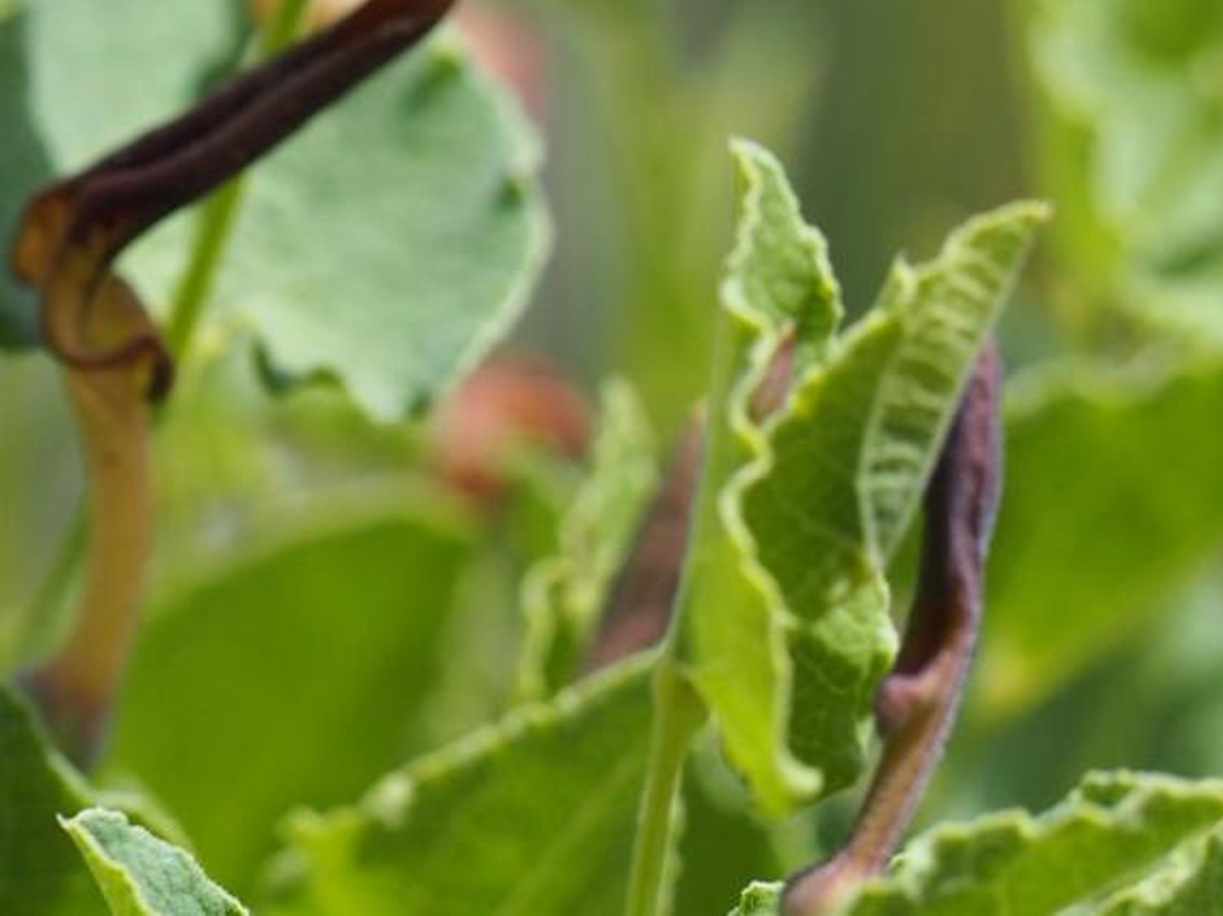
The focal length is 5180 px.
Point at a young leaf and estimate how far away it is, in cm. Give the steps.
Pixel: (832, 507)
Opposite edges: (747, 787), (983, 217)
Span in the image = √((983 - 747)² + (787 - 217)²) = 617 px
Physical span ≈ 2.9 cm
Distance = focal length · physical span / span in the image = 5180 · 2.9 / 617 = 24.3 cm
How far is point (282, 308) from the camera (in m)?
0.295
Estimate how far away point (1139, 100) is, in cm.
36.3
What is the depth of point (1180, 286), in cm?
35.6
